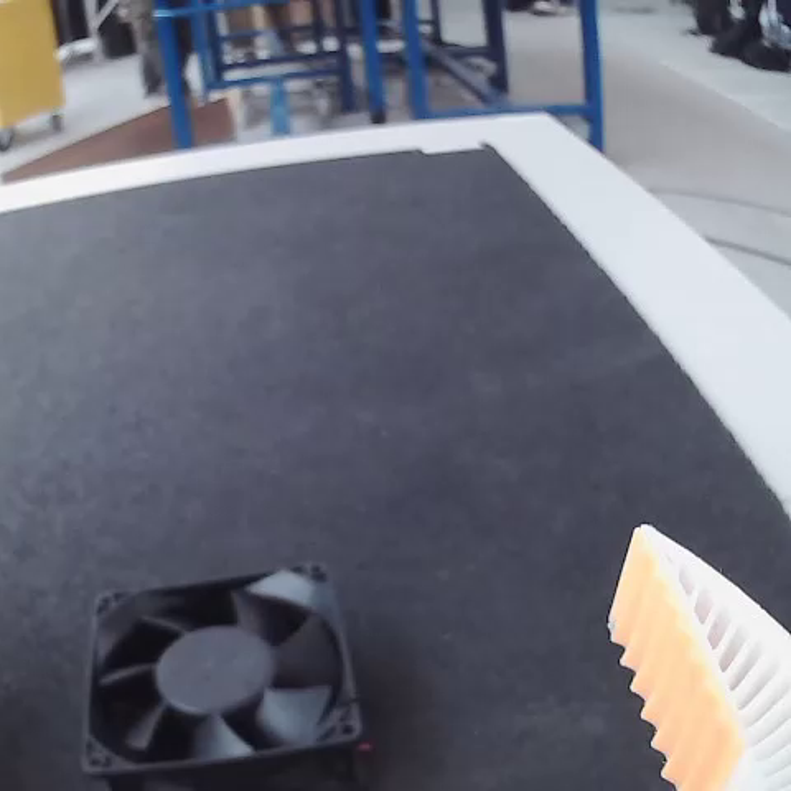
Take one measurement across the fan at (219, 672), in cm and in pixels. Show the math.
True size ≈ 9.2 cm
Edge pixels: (89, 692), (347, 654)
Apparent size = √((347 − 89)² + (692 − 654)²) = 261 px
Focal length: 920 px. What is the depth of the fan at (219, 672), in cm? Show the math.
Distance from the camera = focal length × true size / apparent size = 920 × 9.2 / 261 = 32.4 cm
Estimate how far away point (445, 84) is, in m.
4.112
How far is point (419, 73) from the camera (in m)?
2.869
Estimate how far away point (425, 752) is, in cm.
30.0
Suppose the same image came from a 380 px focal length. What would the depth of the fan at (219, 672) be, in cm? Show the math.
Distance from the camera = focal length × true size / apparent size = 380 × 9.2 / 261 = 13.4 cm
